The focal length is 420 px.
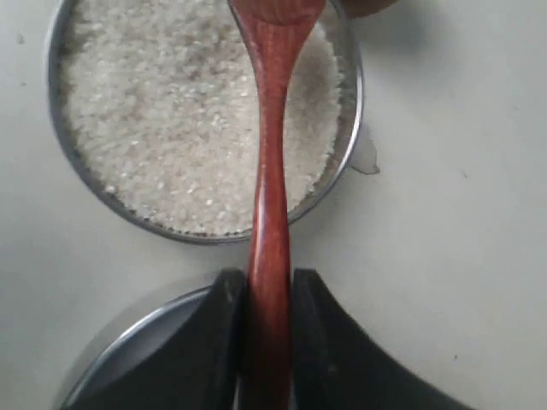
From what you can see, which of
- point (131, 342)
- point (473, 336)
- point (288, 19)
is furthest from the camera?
point (473, 336)

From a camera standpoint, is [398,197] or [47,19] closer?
[47,19]

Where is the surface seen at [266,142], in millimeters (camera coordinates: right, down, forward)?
(-2, -13, 124)

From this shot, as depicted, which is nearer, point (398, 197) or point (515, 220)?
point (398, 197)

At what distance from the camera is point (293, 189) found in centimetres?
19.8

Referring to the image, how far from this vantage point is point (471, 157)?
315mm

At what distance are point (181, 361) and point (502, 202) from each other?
1.040 feet

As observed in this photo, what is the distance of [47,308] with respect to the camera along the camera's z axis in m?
0.215

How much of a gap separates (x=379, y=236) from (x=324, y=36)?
0.139 meters

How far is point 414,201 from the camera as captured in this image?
0.296 metres

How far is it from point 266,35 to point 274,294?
0.081 m

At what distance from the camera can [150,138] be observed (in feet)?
0.591

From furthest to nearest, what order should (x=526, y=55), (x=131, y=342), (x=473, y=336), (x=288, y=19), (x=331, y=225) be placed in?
(x=526, y=55)
(x=473, y=336)
(x=331, y=225)
(x=131, y=342)
(x=288, y=19)

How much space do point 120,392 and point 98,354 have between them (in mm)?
184

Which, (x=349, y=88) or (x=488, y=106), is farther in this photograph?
(x=488, y=106)

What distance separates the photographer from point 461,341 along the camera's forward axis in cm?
30.8

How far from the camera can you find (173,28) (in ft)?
0.613

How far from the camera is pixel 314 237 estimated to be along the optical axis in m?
0.268

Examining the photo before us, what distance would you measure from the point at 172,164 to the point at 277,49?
0.244 ft

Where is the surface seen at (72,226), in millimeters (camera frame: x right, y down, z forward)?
(-104, 20, 220)

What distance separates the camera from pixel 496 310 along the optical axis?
32.0cm

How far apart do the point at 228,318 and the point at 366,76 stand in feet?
0.764

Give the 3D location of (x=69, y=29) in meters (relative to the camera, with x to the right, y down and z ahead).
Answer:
(-0.079, -0.061, 0.165)
